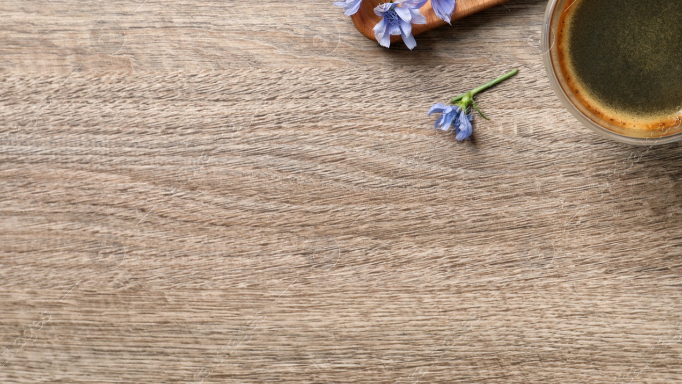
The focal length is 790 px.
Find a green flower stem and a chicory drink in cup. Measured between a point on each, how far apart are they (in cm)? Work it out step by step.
Green flower stem: at (483, 87), depth ~ 36.9 cm
Chicory drink in cup: at (646, 42), depth ~ 33.8 cm
Offset in the image plane ~ 7.0 cm
Depth offset = 36.9 - 33.8 = 3.1 cm
Total distance = sqrt(offset in the image plane**2 + depth offset**2) = sqrt(7.0**2 + 3.1**2) = 7.7 cm
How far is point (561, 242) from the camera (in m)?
0.375
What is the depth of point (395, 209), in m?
0.378
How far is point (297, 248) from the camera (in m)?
0.382
